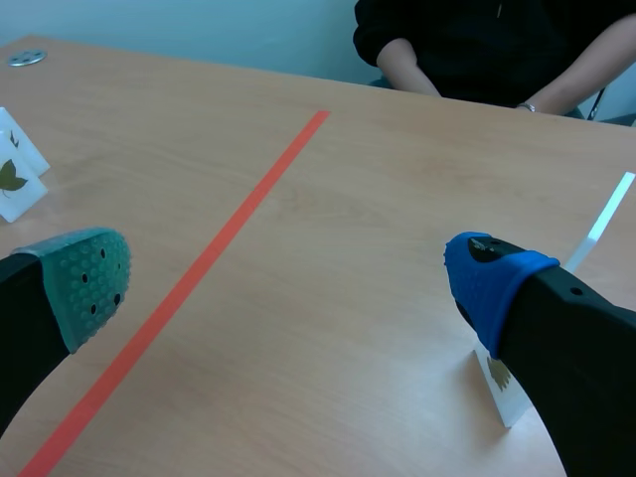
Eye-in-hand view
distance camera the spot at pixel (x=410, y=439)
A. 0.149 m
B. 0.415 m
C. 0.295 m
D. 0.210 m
C
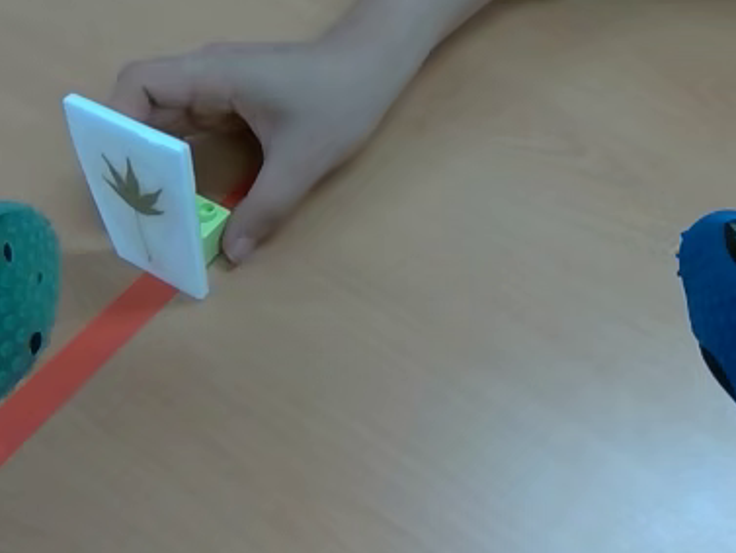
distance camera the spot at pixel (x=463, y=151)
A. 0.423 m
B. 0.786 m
A
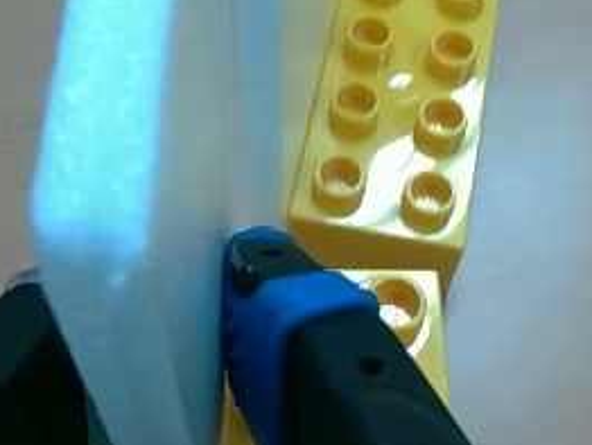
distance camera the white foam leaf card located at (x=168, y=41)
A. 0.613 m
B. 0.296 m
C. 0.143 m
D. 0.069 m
D
